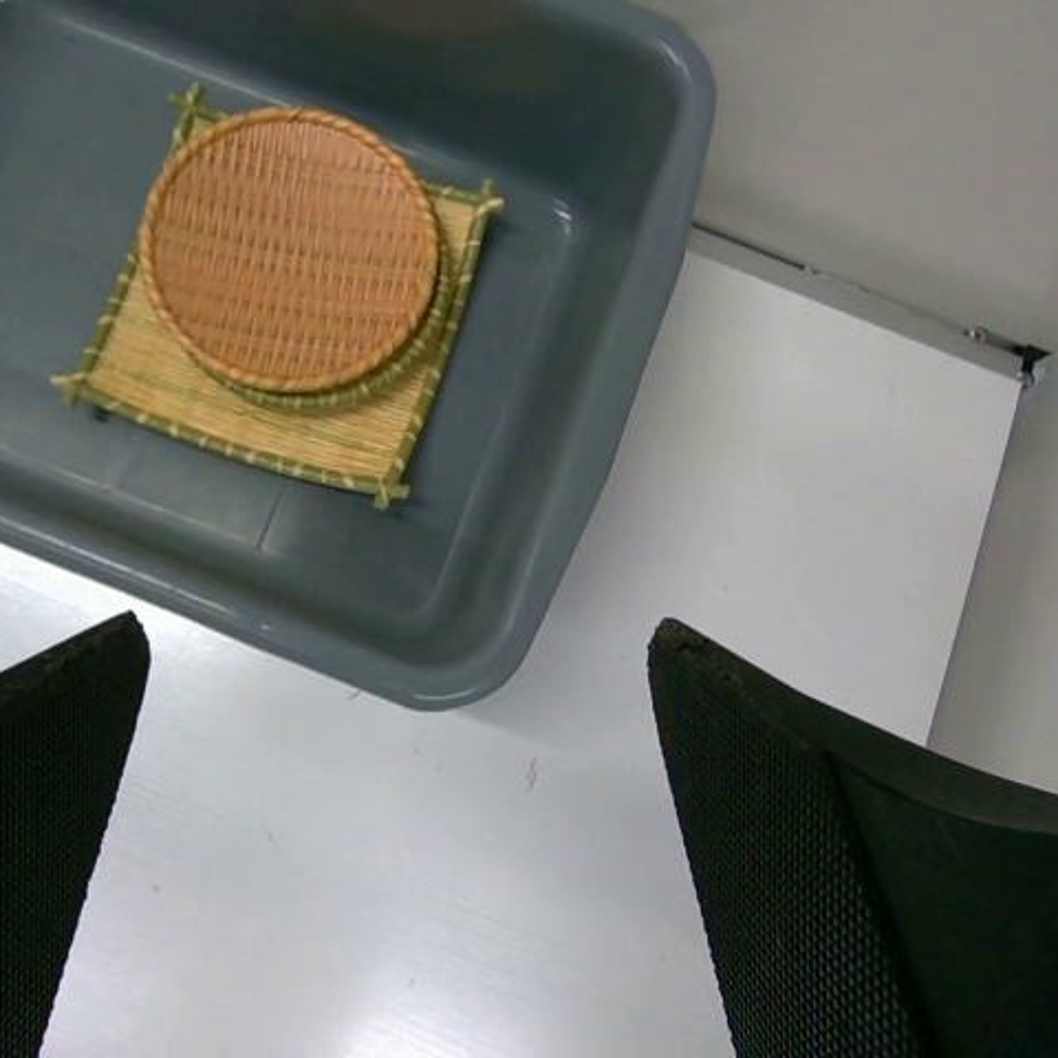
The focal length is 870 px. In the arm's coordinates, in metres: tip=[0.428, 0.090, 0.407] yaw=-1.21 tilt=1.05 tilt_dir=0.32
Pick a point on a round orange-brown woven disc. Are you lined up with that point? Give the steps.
Round orange-brown woven disc: at (289, 236)
Spot straight below the gripper: (382, 660)
Offset right in the picture: about -0.060 m
Offset up in the picture: about 0.259 m
Picture right, in the arm's axes = (cos(yaw), sin(yaw)) = (cos(-1.21), sin(-1.21)) = (0.353, -0.936)
Picture up, in the arm's axes = (-sin(yaw), cos(yaw)) = (0.936, 0.353)
Move = offset right * picture right + offset up * picture up = -0.060 * (0.353, -0.936) + 0.259 * (0.936, 0.353) = (0.221, 0.148) m
Target = tip + move = (0.428, 0.090) + (0.221, 0.148) = (0.649, 0.238) m
Distance to move = sqrt(0.221^2 + 0.148^2) = 0.266 m
Lined up (within 0.02 m)? 0.266 >= 0.02, so no
